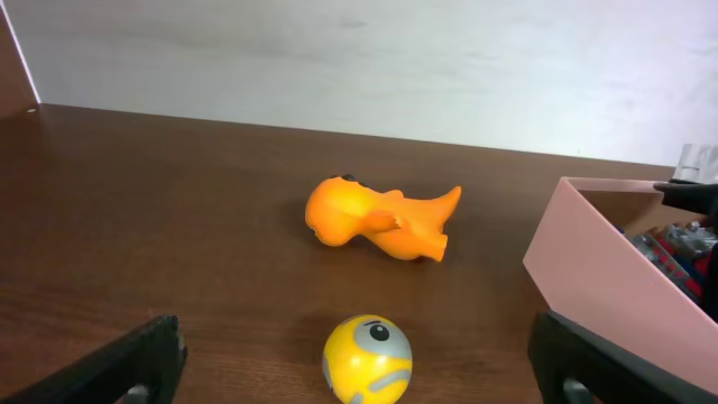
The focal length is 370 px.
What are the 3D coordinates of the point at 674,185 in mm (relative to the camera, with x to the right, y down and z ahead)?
(256, -14, 293)

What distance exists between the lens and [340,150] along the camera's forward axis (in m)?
0.558

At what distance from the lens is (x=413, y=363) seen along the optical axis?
0.889 ft

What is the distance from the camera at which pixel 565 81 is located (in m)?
0.559

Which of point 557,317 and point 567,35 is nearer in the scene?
point 557,317

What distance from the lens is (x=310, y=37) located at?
540 millimetres

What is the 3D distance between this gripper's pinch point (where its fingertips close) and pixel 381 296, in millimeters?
233

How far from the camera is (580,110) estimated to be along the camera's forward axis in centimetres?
58.3

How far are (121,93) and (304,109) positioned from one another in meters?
0.305

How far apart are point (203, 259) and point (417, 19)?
0.431 m

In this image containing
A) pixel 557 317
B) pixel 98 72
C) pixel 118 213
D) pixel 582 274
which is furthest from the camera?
pixel 98 72

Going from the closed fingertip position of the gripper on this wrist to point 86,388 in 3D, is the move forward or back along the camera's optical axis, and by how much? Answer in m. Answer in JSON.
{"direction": "back", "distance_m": 0.033}

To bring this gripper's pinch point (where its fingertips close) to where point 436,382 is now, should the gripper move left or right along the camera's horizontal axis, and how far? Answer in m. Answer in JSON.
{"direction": "right", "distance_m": 0.056}

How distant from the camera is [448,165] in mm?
551

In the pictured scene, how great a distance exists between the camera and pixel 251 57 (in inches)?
22.01

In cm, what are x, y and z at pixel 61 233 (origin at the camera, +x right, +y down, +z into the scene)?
(-29.1, 3.0, 35.1)

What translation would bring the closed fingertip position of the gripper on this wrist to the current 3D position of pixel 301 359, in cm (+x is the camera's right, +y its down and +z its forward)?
(-4.2, 8.1, 16.9)

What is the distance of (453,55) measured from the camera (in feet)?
1.790

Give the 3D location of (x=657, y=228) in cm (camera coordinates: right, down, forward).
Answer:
(30.1, 2.6, 36.4)

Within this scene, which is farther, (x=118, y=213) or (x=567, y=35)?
(x=567, y=35)

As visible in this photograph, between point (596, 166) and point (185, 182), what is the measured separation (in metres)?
0.627

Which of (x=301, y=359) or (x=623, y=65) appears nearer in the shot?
(x=301, y=359)

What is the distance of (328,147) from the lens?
56.6cm

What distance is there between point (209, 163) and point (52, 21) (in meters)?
0.346

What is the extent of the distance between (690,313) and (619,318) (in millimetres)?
52

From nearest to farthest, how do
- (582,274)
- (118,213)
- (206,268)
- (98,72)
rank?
1. (582,274)
2. (206,268)
3. (118,213)
4. (98,72)

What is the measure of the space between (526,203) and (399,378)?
1.134 ft
